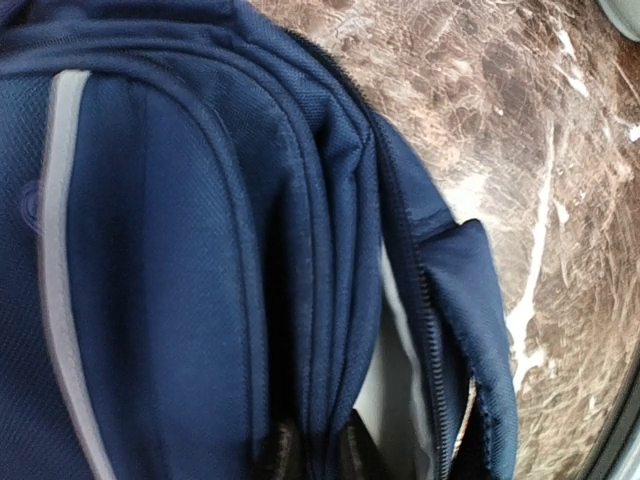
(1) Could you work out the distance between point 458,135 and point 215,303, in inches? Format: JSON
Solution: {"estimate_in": 4.8}
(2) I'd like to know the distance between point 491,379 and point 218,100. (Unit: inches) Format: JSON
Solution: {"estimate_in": 5.3}
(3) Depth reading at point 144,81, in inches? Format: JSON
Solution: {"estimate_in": 4.4}
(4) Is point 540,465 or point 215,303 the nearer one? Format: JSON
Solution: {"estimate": "point 215,303"}
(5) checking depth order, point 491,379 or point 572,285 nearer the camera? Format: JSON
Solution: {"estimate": "point 491,379"}
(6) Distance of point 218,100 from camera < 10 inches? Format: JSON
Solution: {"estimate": true}
